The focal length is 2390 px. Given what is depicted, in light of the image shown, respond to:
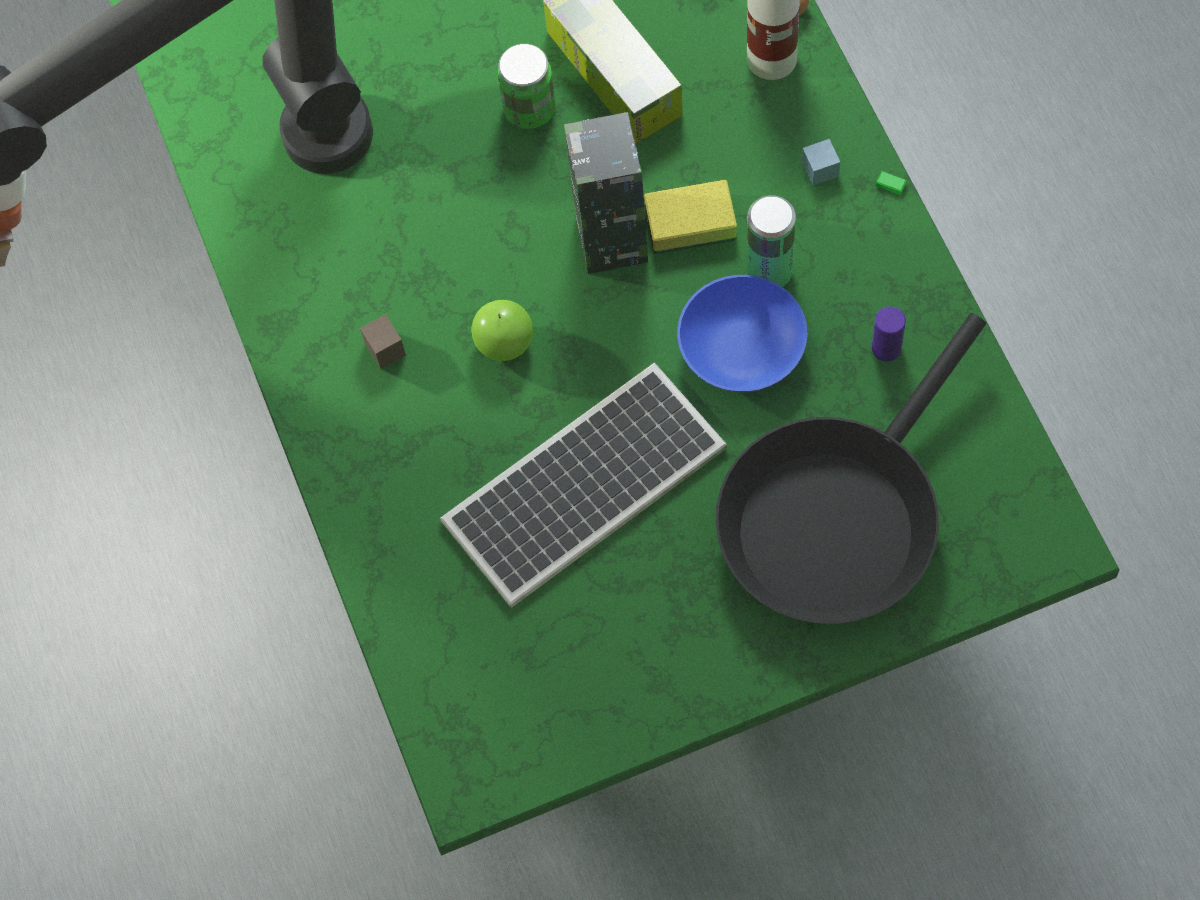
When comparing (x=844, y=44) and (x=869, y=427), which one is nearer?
(x=869, y=427)

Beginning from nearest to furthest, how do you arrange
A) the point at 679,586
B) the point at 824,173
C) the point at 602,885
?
the point at 679,586 → the point at 824,173 → the point at 602,885

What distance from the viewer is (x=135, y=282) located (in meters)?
3.469

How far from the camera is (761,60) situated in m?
2.816

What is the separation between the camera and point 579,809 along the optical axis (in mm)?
3124

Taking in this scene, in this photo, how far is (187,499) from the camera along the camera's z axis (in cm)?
332.8

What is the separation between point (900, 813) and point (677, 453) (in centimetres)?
72.1

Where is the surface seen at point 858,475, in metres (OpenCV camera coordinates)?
(0.285, 0.028, 2.636)

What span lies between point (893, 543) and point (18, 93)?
41.04 inches

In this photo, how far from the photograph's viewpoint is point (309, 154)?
279.9 centimetres

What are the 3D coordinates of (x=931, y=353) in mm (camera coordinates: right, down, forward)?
(374, -109, 2695)

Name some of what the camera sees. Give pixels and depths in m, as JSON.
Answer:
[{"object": "sponge", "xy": [690, 217], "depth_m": 2.741}, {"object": "keyboard", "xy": [583, 484], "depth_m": 2.635}]

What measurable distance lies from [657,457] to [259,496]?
870 millimetres

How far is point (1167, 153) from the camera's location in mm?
3467

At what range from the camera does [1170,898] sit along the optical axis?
3038mm

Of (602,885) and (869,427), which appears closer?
(869,427)

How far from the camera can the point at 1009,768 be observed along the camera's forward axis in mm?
3116

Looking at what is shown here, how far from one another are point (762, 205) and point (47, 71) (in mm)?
776
